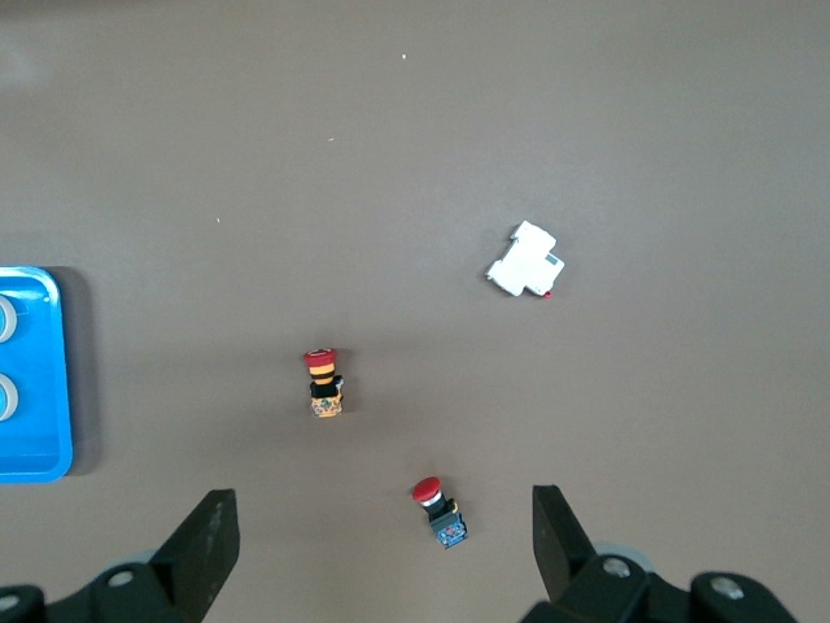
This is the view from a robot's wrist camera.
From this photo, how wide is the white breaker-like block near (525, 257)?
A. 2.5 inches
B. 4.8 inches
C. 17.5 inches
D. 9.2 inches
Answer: A.
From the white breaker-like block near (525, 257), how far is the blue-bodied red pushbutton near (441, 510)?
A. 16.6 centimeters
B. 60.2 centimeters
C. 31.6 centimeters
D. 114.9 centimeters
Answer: C.
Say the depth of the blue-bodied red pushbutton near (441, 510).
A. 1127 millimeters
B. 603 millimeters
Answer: B.
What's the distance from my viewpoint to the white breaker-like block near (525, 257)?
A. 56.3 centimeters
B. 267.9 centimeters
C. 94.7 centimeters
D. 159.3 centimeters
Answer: A.
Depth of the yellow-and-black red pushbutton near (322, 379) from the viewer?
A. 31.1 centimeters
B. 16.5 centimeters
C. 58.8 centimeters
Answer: C.
